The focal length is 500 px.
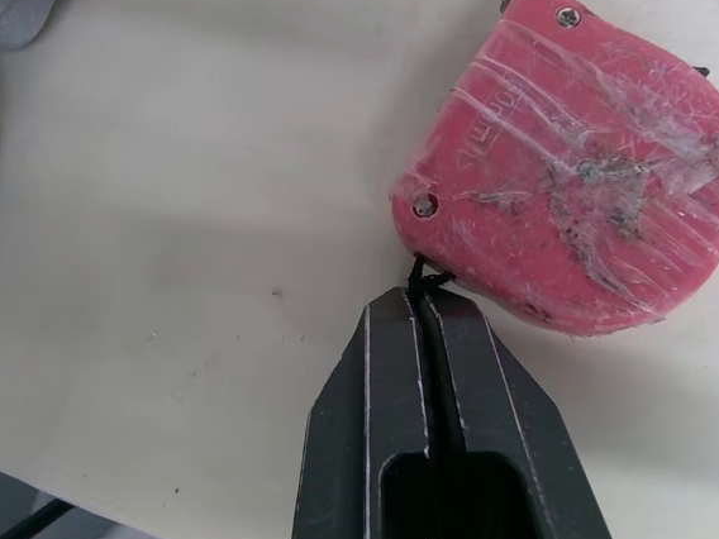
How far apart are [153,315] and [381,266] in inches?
1.99

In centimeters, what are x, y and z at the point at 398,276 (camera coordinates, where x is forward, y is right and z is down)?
(10.1, 0.8, 0.1)

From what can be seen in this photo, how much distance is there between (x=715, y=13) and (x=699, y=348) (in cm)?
7.2

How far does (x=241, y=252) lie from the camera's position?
108 mm

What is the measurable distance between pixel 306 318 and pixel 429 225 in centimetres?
3.4

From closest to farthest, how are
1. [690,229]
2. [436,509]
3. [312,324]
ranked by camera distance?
[436,509], [690,229], [312,324]

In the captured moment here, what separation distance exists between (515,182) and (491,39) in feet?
0.098

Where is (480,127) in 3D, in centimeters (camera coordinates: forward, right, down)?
(8.9, 2.2, -2.6)

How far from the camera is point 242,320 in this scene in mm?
105

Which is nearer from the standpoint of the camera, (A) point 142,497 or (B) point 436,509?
(B) point 436,509

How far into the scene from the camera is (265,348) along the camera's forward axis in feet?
0.340

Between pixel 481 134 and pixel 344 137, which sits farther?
pixel 344 137

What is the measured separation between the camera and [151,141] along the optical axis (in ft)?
0.379

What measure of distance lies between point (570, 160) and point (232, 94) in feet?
0.247

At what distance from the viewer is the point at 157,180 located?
0.114m

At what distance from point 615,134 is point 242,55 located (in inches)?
3.26

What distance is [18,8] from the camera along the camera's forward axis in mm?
116

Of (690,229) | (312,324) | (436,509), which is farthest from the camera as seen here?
(312,324)

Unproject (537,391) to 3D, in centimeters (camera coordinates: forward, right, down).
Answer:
(6.8, 2.4, 1.7)

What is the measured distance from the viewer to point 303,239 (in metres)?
0.107

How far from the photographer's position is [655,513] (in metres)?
0.088

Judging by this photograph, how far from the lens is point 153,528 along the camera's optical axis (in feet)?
0.326

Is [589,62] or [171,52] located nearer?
[589,62]
